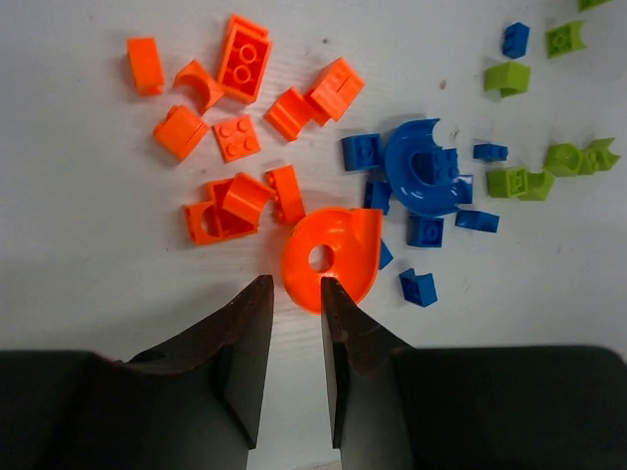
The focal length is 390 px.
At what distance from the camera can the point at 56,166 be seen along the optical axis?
0.455 feet

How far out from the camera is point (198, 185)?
0.160 meters

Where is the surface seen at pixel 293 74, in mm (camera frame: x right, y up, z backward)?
(-9, 71, -172)

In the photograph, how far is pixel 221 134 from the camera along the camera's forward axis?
6.21 inches

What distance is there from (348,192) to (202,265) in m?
0.076

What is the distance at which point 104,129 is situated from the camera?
0.144m

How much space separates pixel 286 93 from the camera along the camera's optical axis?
0.545ft

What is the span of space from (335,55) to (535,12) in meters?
0.141

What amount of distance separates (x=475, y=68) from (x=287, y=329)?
174 mm

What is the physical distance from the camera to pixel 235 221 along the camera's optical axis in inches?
6.09

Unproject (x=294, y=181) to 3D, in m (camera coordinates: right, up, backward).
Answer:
(-0.008, 0.023, -0.169)

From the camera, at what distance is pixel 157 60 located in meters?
0.136

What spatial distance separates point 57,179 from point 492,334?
0.243 metres

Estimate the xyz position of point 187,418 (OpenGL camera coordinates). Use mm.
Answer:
(-18, -26, -55)

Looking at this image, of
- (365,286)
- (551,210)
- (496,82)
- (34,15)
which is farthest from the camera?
(551,210)

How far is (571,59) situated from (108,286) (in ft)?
0.969

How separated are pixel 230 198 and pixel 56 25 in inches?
3.26

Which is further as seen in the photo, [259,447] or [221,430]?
[259,447]

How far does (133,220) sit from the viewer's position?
0.495 ft

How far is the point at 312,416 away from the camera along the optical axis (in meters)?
0.193

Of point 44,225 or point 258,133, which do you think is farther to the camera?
point 258,133

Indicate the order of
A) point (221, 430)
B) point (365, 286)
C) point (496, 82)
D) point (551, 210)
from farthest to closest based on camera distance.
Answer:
point (551, 210) → point (496, 82) → point (365, 286) → point (221, 430)
